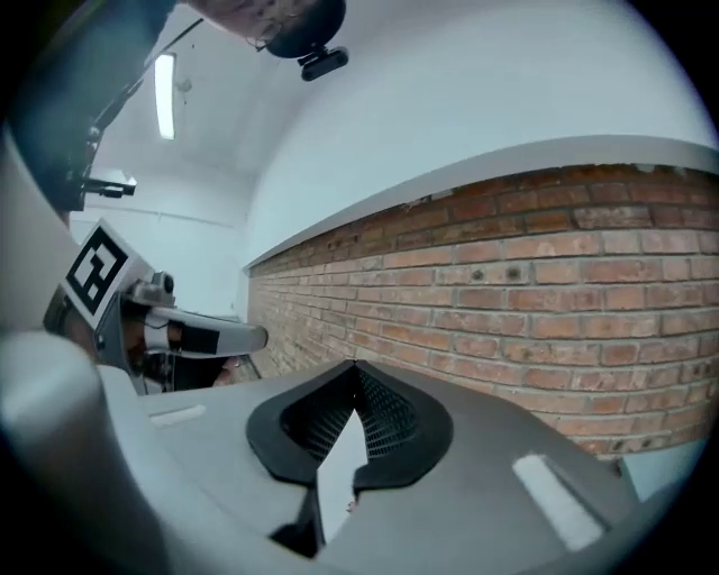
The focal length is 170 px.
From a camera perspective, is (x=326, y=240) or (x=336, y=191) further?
(x=326, y=240)

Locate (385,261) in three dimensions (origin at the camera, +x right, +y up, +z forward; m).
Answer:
(0.090, 0.073, 0.562)

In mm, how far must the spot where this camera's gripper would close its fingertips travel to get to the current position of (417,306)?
405

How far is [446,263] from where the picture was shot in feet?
1.376

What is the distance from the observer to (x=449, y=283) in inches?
16.13

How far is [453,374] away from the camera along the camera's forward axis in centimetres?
37.8

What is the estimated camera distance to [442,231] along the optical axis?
0.430 metres

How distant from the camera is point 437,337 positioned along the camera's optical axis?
421 millimetres

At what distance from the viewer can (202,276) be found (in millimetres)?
1943

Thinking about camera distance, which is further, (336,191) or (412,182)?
(336,191)

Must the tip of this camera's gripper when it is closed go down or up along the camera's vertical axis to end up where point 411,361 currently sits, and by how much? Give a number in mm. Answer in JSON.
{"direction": "down", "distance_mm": 181}

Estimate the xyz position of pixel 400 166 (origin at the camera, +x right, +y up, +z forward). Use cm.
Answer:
(10.3, 29.0, 37.0)

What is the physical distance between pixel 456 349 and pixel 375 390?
0.399m

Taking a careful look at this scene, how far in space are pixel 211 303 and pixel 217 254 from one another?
74.4cm

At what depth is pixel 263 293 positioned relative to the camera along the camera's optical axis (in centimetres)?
162.0

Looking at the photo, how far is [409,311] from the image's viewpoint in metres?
0.488

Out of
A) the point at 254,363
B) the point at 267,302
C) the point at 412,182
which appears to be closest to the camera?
the point at 412,182

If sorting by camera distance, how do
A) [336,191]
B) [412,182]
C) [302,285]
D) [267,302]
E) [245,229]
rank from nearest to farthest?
1. [412,182]
2. [336,191]
3. [302,285]
4. [267,302]
5. [245,229]

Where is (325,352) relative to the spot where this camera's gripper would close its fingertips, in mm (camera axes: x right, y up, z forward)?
(-156, -281, 666)

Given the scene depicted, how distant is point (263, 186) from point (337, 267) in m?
1.646

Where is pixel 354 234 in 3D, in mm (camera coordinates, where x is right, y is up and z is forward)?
(-20, 200, 682)

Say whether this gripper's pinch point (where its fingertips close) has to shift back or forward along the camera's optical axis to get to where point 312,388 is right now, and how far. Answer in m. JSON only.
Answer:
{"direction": "back", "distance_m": 0.033}

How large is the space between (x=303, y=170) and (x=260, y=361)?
6.367ft

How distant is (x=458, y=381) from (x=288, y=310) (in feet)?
3.487

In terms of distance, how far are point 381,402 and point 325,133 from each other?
1.038m

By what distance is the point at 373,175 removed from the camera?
43.3 cm

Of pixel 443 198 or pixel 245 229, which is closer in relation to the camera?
pixel 443 198
